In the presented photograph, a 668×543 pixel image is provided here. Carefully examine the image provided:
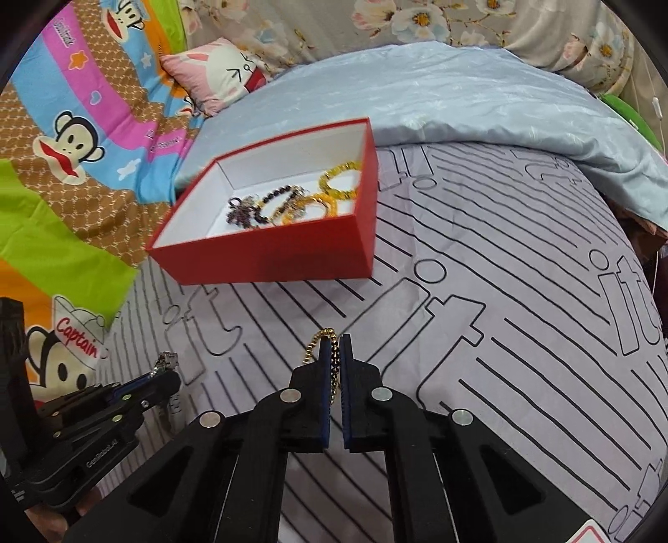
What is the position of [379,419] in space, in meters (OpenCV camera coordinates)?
(0.014, 0.042, 0.071)

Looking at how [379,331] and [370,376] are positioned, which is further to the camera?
[379,331]

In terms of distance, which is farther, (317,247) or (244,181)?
(244,181)

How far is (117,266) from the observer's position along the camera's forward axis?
0.345 meters

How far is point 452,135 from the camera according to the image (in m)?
0.279

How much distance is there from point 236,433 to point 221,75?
1.027 meters

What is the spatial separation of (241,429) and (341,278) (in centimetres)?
15.6

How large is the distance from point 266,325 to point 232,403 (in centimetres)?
7.1

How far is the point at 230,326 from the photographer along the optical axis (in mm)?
216

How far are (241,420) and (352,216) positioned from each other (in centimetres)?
12.6

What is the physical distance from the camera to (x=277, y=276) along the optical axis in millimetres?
222

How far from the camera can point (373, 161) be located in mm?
244

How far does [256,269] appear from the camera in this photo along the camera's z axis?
0.218 m

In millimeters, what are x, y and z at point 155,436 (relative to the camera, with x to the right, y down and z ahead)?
(-169, 147, 167)

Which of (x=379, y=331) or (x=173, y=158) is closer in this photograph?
(x=379, y=331)

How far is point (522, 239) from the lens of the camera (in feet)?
0.598

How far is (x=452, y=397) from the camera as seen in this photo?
138 millimetres
